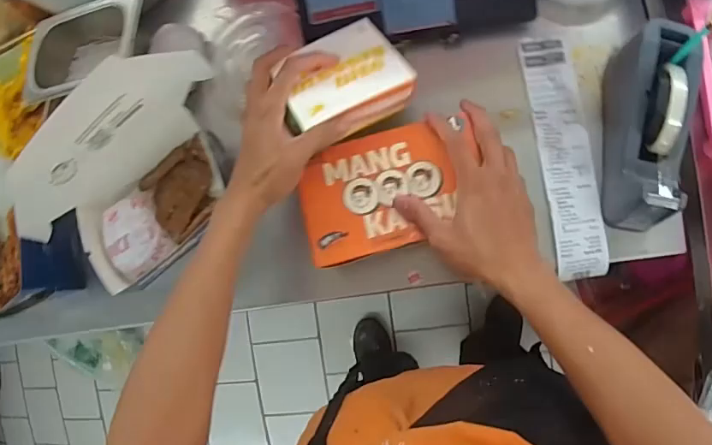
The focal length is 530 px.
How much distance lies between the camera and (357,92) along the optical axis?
1.467 ft

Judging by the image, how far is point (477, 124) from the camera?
0.471 metres

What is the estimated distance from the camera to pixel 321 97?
1.474 feet

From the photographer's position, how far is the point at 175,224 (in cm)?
55.4

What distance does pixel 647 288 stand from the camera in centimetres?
110.3

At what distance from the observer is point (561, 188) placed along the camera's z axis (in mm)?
501

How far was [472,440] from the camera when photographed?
0.364m

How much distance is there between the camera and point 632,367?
13.07 inches

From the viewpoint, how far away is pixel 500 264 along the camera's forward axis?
1.313 ft
